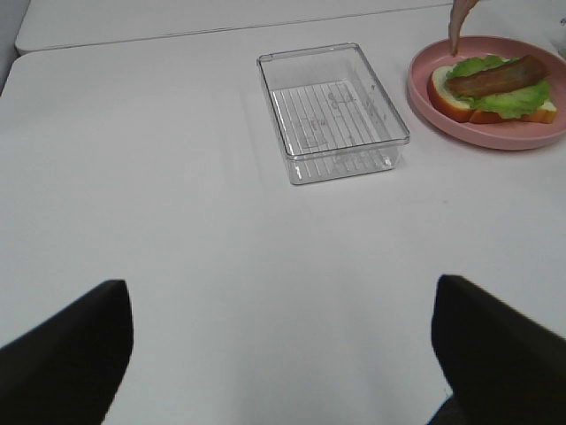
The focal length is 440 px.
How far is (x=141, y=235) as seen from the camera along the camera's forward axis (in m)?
0.435

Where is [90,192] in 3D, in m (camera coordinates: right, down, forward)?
(-0.205, -0.001, 0.472)

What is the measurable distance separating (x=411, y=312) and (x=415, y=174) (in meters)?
0.167

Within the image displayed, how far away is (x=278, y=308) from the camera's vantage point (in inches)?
15.03

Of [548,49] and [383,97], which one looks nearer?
[383,97]

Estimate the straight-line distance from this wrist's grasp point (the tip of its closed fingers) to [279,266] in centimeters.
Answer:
29.1

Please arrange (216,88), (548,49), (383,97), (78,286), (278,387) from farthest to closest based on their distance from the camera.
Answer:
1. (548,49)
2. (216,88)
3. (383,97)
4. (78,286)
5. (278,387)

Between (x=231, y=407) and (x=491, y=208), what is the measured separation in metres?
0.316

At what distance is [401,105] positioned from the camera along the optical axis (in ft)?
1.845

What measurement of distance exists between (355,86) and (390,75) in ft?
0.200

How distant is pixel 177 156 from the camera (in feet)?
1.664

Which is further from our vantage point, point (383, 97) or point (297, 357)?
point (383, 97)

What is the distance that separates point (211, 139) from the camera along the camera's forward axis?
526 mm

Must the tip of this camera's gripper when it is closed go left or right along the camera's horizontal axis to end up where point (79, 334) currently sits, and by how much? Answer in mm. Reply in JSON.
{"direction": "left", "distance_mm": 42}

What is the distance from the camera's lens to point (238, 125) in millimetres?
542

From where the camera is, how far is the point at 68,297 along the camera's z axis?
1.284ft

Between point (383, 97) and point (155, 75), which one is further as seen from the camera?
point (155, 75)

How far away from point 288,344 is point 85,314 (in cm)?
28.7

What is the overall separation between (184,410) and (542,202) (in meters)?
0.396

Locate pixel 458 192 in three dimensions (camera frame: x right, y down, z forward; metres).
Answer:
(0.188, -0.001, 0.466)

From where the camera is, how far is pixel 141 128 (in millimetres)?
539

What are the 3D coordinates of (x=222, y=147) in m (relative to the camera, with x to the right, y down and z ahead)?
(-0.070, -0.054, 0.516)

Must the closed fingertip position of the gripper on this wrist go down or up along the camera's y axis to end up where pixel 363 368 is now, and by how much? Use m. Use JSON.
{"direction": "down", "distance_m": 0.107}

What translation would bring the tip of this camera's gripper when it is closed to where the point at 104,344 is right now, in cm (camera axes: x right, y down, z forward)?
(-4.1, 0.4, -1.8)

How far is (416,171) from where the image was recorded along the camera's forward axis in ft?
1.598

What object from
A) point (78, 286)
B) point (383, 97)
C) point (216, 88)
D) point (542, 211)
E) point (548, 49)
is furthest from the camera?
point (548, 49)

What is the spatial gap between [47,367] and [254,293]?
318 millimetres
